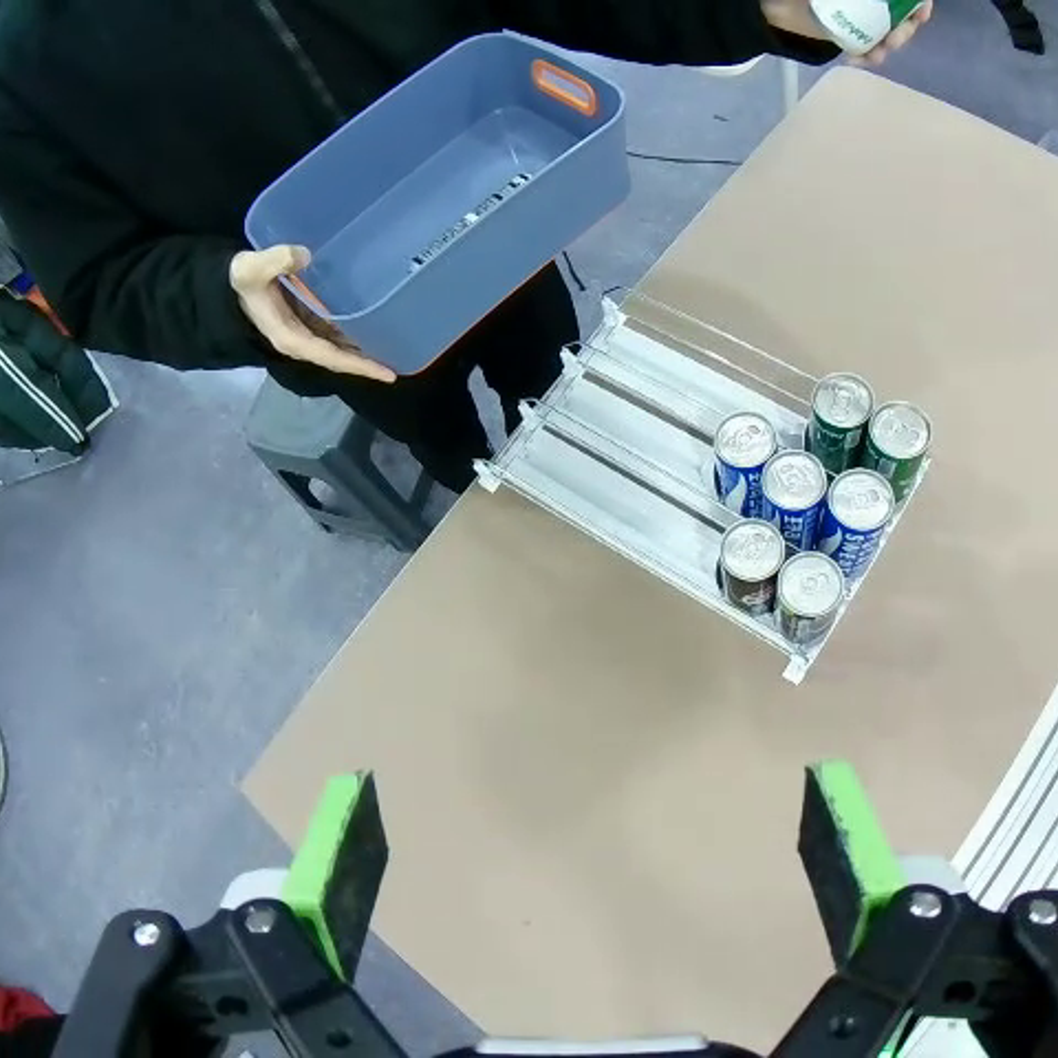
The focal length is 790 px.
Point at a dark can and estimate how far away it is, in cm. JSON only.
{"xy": [754, 552], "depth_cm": 61.1}
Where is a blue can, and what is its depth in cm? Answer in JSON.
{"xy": [794, 474], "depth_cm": 60.8}
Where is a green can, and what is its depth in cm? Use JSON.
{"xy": [843, 402], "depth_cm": 62.0}
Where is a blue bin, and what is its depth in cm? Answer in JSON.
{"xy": [470, 175], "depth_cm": 65.8}
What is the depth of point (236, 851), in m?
1.63
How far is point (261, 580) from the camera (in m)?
1.87
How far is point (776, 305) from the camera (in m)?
0.82
